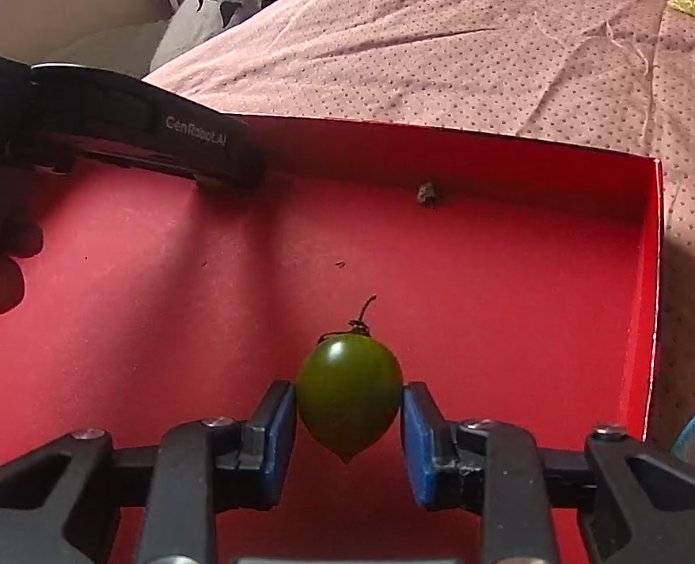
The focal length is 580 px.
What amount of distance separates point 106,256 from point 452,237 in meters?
0.17

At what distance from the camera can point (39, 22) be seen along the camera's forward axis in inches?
40.42

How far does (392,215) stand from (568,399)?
0.11 metres

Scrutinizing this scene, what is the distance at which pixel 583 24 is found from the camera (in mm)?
333

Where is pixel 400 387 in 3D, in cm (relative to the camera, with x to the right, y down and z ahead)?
(1.2, 2.5, 13.9)

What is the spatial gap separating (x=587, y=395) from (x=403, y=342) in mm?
68

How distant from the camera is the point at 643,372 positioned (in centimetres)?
16.0

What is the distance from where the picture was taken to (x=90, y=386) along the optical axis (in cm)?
22.2

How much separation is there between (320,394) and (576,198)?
0.495ft

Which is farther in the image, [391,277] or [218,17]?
[218,17]

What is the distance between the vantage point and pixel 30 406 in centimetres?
21.9

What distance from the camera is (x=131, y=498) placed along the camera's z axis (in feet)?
0.29

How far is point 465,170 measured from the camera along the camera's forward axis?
24.6 cm

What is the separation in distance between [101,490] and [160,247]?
0.667 ft

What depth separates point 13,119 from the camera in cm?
14.0

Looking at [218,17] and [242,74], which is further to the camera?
[218,17]

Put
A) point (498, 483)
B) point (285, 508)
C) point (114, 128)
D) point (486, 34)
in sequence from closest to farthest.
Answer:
point (498, 483) < point (114, 128) < point (285, 508) < point (486, 34)

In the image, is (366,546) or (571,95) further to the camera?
(571,95)

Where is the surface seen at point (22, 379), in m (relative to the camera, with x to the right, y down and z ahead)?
(-0.142, 0.044, 0.229)

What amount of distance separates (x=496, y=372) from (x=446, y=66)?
0.21m

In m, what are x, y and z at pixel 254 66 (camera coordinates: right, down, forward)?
(-0.061, -0.141, 0.367)

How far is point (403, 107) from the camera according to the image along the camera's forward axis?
315 mm

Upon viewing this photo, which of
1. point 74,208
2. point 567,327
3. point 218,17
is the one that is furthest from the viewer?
point 218,17
